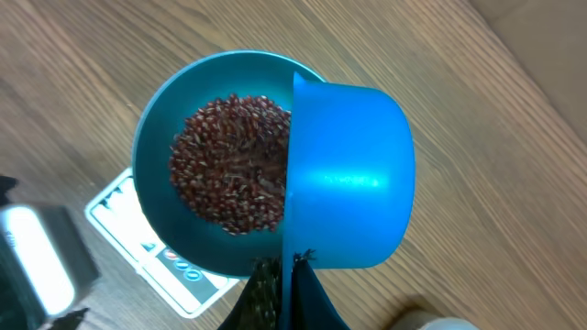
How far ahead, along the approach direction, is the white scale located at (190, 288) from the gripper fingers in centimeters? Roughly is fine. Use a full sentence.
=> Depth-wise, along the approach, the white scale lies in front of the fingers by 14cm.
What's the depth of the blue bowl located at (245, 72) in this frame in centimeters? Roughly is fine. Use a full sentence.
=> The blue bowl located at (245, 72) has a depth from the camera of 24cm.
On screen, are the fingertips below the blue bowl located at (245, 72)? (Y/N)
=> Y.
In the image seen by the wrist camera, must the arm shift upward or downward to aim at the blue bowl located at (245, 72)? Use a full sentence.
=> Aiming the end effector at the blue bowl located at (245, 72) requires, in the camera image, a move up.
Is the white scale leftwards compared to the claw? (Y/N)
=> Y
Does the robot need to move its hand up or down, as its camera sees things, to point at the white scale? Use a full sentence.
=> Judging by the wrist camera, the tool tip reaches alignment with the white scale by moving down.
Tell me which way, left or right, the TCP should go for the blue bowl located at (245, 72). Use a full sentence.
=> To reach the blue bowl located at (245, 72), the hand has to go left.
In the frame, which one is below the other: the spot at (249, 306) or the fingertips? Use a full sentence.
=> The spot at (249, 306) appears below the fingertips in the frame.
